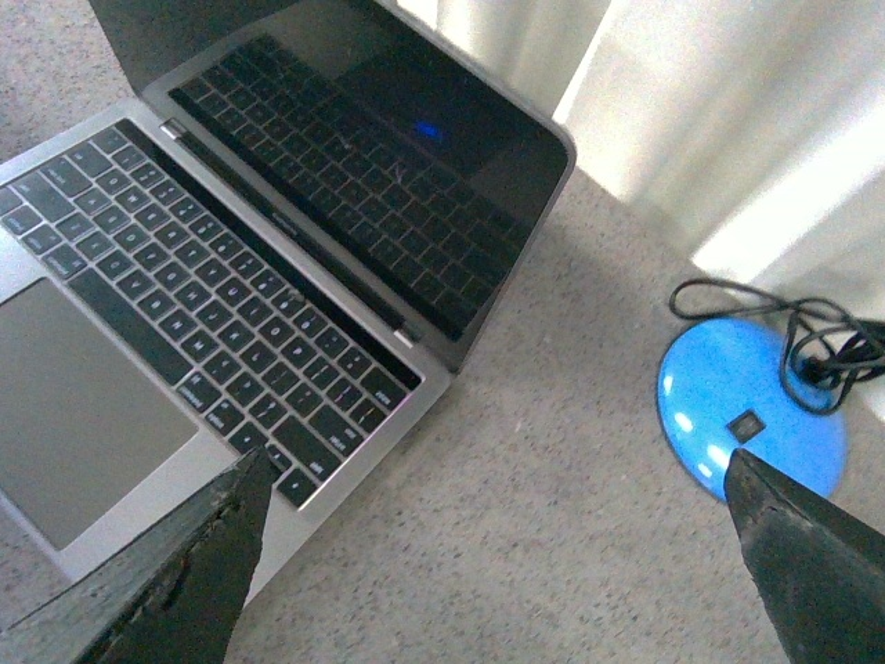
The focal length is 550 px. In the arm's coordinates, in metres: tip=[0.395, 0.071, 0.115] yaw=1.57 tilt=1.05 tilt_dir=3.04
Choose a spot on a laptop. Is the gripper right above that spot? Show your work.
Laptop: at (266, 255)
Where the gripper would land: (383, 584)
Offset right in the picture ≈ -0.091 m
Offset up in the picture ≈ 0.193 m
Picture right, in the arm's axes = (cos(yaw), sin(yaw)) = (cos(1.57), sin(1.57)) = (0.001, 1.000)
Picture up, in the arm's axes = (-sin(yaw), cos(yaw)) = (-1.000, 0.001)
Move = offset right × picture right + offset up × picture up = -0.091 × (0.001, 1.000) + 0.193 × (-1.000, 0.001) = (-0.193, -0.091) m
Target = tip + move = (0.395, 0.071) + (-0.193, -0.091) = (0.202, -0.020) m
Length of the move = √((-0.193)² + (-0.091)²) = 0.213 m
Lined up (within 0.02 m)? 0.213 ≥ 0.02, so no
